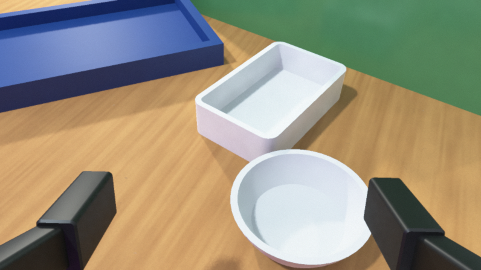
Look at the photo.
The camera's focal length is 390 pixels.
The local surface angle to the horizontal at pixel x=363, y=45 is 90°.
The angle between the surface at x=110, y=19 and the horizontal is 0°.
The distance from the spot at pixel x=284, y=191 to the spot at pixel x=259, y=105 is 6.6 cm.
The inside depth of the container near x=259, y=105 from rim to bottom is 1.8 cm.
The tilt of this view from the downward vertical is 48°.
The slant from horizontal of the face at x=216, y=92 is 90°.
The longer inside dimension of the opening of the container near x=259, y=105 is 7.8 cm.
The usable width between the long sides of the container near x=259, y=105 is 4.6 cm.
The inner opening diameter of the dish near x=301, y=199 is 5.5 cm.
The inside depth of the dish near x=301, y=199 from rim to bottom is 1.5 cm.
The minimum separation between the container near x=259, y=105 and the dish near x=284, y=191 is 0.5 cm.
